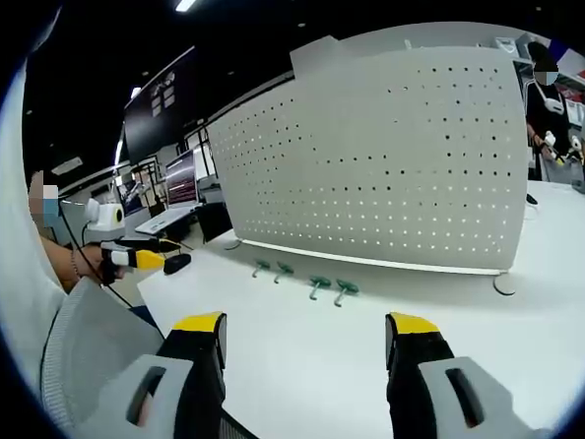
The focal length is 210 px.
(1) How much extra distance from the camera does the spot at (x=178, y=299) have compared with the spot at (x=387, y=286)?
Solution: Approximately 8.5 centimeters
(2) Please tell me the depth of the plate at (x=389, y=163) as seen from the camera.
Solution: Approximately 29.4 centimeters
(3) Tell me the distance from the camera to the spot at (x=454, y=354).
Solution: Approximately 15.0 centimeters
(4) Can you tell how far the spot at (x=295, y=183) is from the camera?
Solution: Approximately 42.4 centimeters
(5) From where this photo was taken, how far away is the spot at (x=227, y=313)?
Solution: Approximately 33.8 centimeters
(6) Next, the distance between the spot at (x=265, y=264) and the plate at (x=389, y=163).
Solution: Approximately 33.9 centimeters
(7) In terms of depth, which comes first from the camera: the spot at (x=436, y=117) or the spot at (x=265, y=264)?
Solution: The spot at (x=436, y=117)
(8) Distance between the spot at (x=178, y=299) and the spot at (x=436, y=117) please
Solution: Approximately 59.4 centimeters
